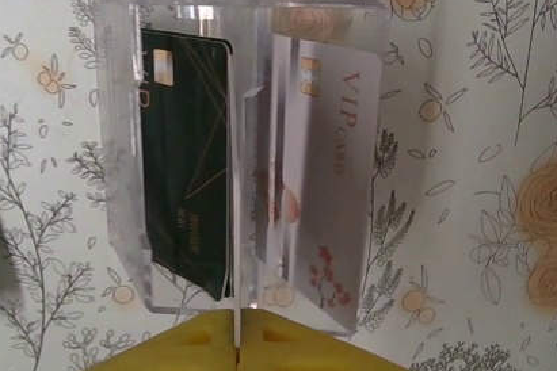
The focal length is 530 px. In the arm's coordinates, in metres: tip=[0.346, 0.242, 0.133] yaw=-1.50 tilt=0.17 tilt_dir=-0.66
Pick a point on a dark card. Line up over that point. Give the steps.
Dark card: pixel (184, 91)
Spot straight below the gripper: (204, 175)
Error right in the image ≈ -0.004 m
Error up in the image ≈ 0.025 m
Image right, in the arm's axes = (cos(yaw), sin(yaw)) = (cos(-1.50), sin(-1.50)) = (0.071, -0.997)
Image up, in the arm's axes = (-sin(yaw), cos(yaw)) = (0.997, 0.071)
Move = error right × image right + error up × image up = -0.004 × (0.071, -0.997) + 0.025 × (0.997, 0.071) = (0.025, 0.006) m
Target = tip + move = (0.346, 0.242) + (0.025, 0.006) = (0.371, 0.248) m
Distance to move = √(0.025² + 0.006²) = 0.026 m
Lined up to begin with (within 0.02 m)? 0.026 ≥ 0.02, so no
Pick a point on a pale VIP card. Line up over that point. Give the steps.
Pale VIP card: pixel (328, 104)
Spot straight below the gripper: (204, 175)
Error right in the image ≈ 0.036 m
Error up in the image ≈ 0.024 m
Image right, in the arm's axes = (cos(yaw), sin(yaw)) = (cos(-1.50), sin(-1.50)) = (0.071, -0.997)
Image up, in the arm's axes = (-sin(yaw), cos(yaw)) = (0.997, 0.071)
Move = error right × image right + error up × image up = 0.036 × (0.071, -0.997) + 0.024 × (0.997, 0.071) = (0.026, -0.034) m
Target = tip + move = (0.346, 0.242) + (0.026, -0.034) = (0.372, 0.208) m
Distance to move = √(0.026² + (-0.034)²) = 0.043 m
Lined up to begin with (within 0.02 m)? 0.043 ≥ 0.02, so no
